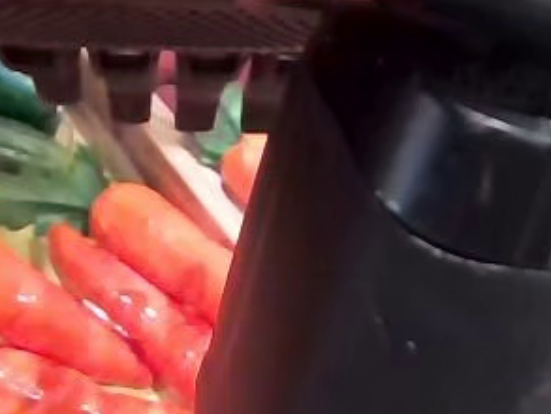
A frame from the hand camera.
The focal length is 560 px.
In camera coordinates, pixel (119,17) has a depth of six centimetres.
Pixel (175,36) lies at roughly seven centimetres from the camera.
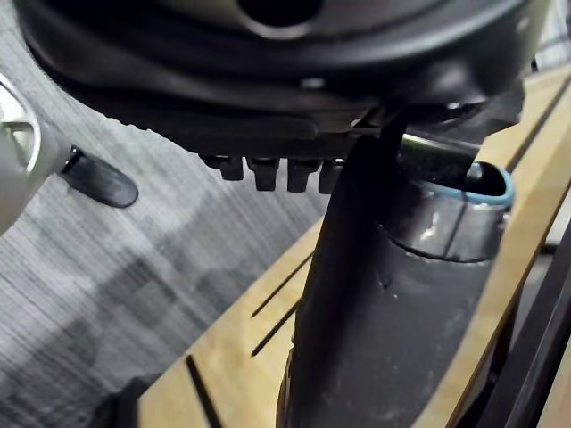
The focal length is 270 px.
In camera coordinates, pixel (94,114) has a depth of fifty-three centimetres.
Pixel (78,344) lies at roughly fifty-three centimetres from the camera.
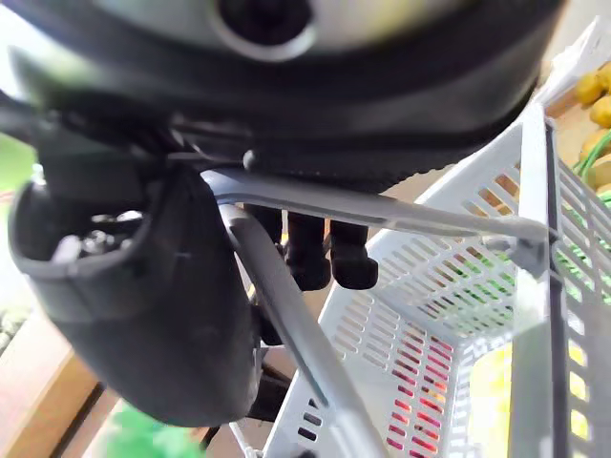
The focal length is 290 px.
In camera coordinates, pixel (132,41) has a depth of four centimetres.
Pixel (410,321) lies at roughly thirty-five centimetres from the camera.
